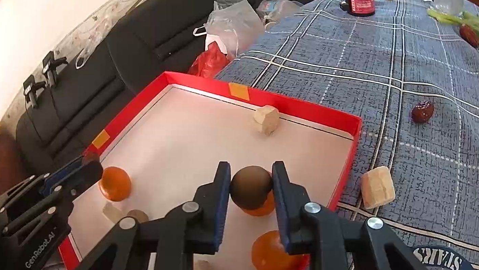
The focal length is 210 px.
The brown ball: how wide? Answer in a sentence.
=> Side to side, the width of the brown ball is about 2.2 cm.
i need the depth for the red tray
Answer in a sentence.
=> The red tray sits 16.0 cm from the camera.
